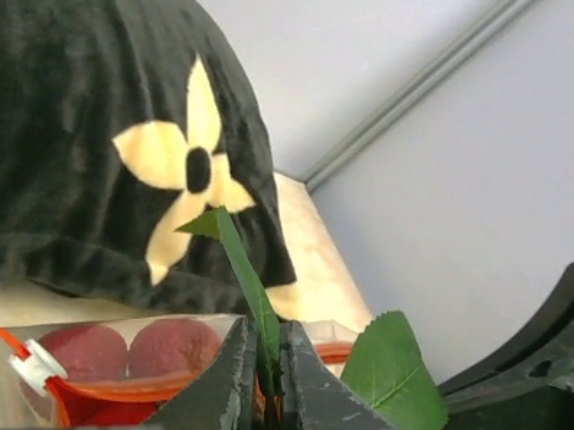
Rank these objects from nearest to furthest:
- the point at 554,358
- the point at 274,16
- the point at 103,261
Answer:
1. the point at 554,358
2. the point at 103,261
3. the point at 274,16

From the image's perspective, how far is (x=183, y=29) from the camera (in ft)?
1.42

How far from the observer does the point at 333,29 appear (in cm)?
78.7

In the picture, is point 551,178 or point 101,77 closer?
point 101,77

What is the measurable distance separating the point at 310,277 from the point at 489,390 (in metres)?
0.58

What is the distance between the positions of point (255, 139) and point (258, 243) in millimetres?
92

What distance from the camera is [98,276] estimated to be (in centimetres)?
38.7

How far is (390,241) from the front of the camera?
91.9cm

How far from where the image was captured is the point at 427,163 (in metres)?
0.91

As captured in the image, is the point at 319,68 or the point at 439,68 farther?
the point at 439,68

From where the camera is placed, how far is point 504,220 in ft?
2.67

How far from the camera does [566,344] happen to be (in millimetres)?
197

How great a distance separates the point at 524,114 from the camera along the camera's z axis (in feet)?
2.72

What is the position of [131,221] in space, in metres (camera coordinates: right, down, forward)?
(-0.108, 0.005, 0.388)

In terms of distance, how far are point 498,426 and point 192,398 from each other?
0.15 m

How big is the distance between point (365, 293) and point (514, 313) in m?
0.24

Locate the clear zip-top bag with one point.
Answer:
(131,349)

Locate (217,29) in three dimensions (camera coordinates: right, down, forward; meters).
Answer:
(-0.064, -0.166, 0.519)
